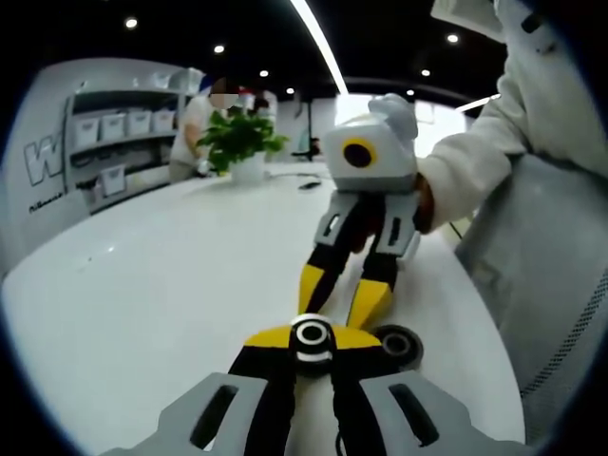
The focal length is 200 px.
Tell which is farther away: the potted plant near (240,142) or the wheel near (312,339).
The potted plant.
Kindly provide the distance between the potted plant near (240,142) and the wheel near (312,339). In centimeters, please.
70.6 centimeters.
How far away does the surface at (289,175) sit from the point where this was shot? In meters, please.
0.921 meters.
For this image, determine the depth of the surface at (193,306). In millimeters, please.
161 millimeters.
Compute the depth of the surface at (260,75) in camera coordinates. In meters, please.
3.216 meters.
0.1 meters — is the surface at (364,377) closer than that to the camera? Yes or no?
Yes.
